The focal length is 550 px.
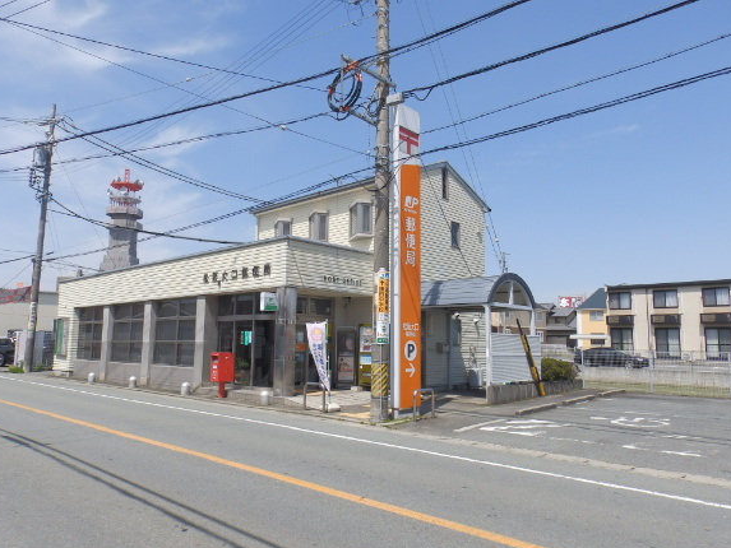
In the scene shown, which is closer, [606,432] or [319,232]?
[606,432]

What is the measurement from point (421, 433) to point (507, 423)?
2.58 metres

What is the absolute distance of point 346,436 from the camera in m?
11.0

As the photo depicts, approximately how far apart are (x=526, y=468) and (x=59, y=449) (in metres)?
7.37

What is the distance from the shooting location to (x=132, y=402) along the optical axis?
53.4 feet

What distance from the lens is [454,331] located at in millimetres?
21652

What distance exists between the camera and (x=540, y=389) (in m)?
19.0

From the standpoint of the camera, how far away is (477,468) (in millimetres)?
8374

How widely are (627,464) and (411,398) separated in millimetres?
6208

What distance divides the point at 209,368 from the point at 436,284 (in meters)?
8.77

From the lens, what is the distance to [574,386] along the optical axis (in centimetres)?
2145

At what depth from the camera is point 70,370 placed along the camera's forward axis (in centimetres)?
2825

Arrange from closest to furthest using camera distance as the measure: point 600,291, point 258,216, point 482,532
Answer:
point 482,532 < point 258,216 < point 600,291

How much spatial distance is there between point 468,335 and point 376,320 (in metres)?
9.80

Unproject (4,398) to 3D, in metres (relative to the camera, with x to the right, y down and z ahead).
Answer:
(-10.59, 3.65, 15.94)

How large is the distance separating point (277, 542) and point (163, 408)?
36.1 feet

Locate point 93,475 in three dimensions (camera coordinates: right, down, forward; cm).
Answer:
(-355, 264, 714)

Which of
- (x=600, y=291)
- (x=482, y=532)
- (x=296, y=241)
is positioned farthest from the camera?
(x=600, y=291)

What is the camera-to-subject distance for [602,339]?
56673mm

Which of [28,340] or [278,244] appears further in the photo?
[28,340]

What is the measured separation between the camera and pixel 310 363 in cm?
1927

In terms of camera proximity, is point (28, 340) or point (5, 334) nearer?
point (28, 340)

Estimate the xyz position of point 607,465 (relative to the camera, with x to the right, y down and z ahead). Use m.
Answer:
(3.87, 3.07, 8.97)
